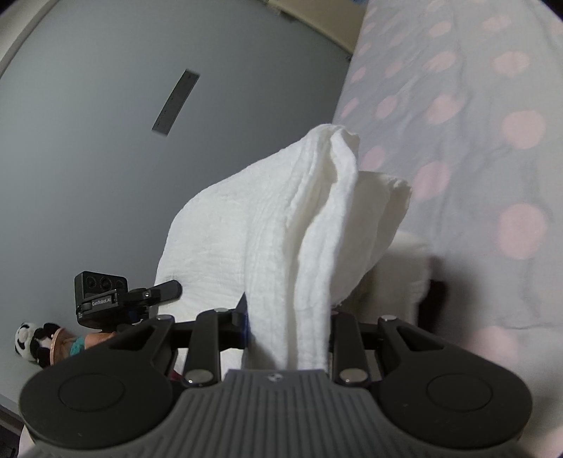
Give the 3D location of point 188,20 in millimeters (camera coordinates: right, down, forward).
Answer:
(-592, -1417, 1200)

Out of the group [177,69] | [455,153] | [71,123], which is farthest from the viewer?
[177,69]

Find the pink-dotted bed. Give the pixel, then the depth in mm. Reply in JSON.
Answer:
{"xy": [474, 123], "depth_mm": 302}

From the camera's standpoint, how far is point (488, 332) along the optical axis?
0.22 m

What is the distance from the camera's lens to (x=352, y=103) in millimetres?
670

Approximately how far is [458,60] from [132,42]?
170.8 cm

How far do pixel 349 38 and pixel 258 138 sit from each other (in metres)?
1.17

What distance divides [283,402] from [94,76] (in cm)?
178.1

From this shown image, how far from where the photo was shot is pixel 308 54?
5.127ft

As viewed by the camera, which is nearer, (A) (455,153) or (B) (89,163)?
(A) (455,153)

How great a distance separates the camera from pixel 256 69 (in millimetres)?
1432

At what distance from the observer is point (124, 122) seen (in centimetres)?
117.1

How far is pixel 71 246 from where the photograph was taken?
1111 millimetres

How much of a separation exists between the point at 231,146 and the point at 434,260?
52.63 inches

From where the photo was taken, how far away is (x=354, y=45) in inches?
61.92

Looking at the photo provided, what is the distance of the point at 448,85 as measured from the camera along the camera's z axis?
14.24 inches

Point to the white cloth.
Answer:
(281,225)

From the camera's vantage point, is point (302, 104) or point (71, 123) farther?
point (302, 104)

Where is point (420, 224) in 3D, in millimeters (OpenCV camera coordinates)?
(220, -19, 365)
